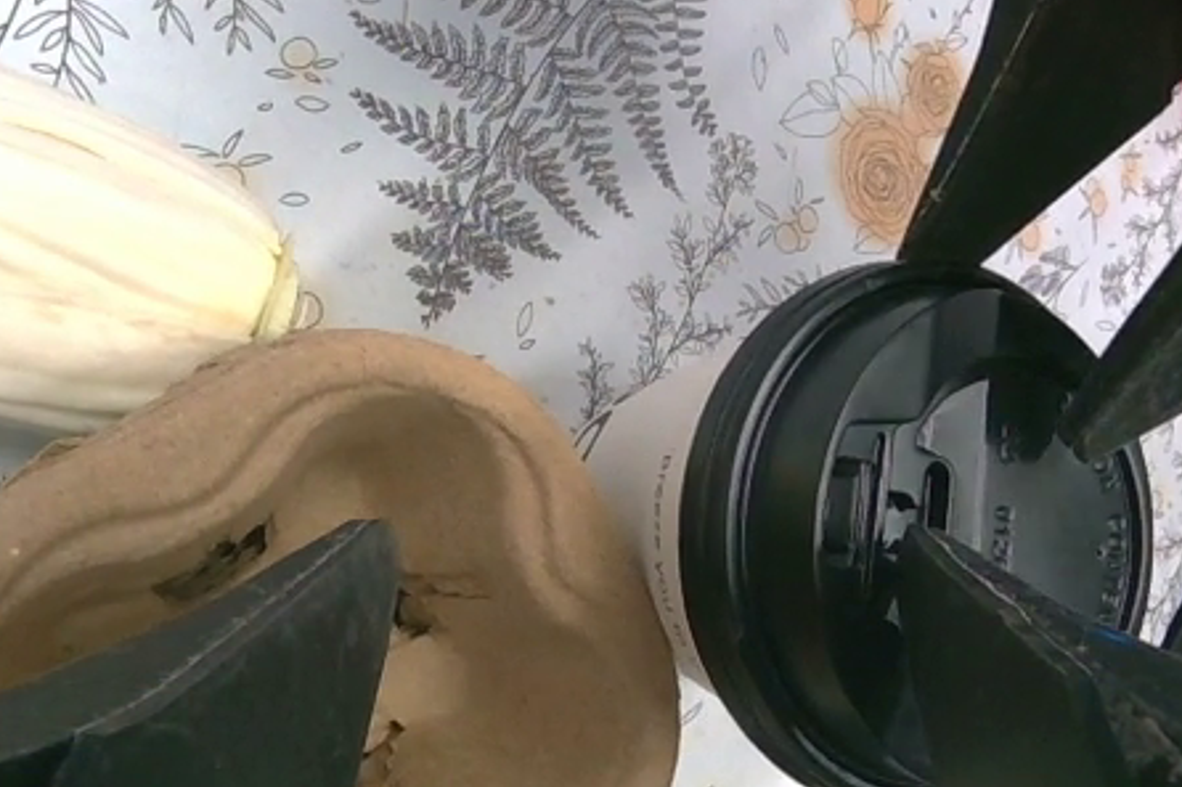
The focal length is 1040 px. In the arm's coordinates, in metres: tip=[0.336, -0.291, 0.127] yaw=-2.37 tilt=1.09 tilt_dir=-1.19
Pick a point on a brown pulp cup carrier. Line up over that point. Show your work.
Brown pulp cup carrier: pixel (531, 703)
Going straight down, the gripper lands at: (549, 543)
Gap right in the image ~ 0.011 m
Gap up in the image ~ -0.030 m
Image right, in the arm's axes = (cos(yaw), sin(yaw)) = (cos(-2.37), sin(-2.37)) = (-0.717, -0.697)
Image up, in the arm's axes = (-sin(yaw), cos(yaw)) = (0.697, -0.717)
Move = gap right * image right + gap up * image up = 0.011 * (-0.717, -0.697) + (-0.030) * (0.697, -0.717) = (-0.029, 0.014) m
New position = tip + move = (0.336, -0.291) + (-0.029, 0.014) = (0.307, -0.277) m
Length of the move = sqrt((-0.029)**2 + 0.014**2) = 0.032 m
Lined up to begin with (within 0.02 m)? 0.032 >= 0.02, so no
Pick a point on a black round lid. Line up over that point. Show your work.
Black round lid: pixel (915, 414)
Going straight down, the gripper lands at: (549, 543)
Gap right in the image ~ 0.034 m
Gap up in the image ~ 0.020 m
Image right, in the arm's axes = (cos(yaw), sin(yaw)) = (cos(-2.37), sin(-2.37)) = (-0.717, -0.697)
Image up, in the arm's axes = (-sin(yaw), cos(yaw)) = (0.697, -0.717)
Move = gap right * image right + gap up * image up = 0.034 * (-0.717, -0.697) + 0.020 * (0.697, -0.717) = (-0.010, -0.038) m
New position = tip + move = (0.336, -0.291) + (-0.010, -0.038) = (0.326, -0.329) m
Length of the move = sqrt((-0.010)**2 + (-0.038)**2) = 0.039 m
Lined up to begin with (within 0.02 m)? 0.039 >= 0.02, so no
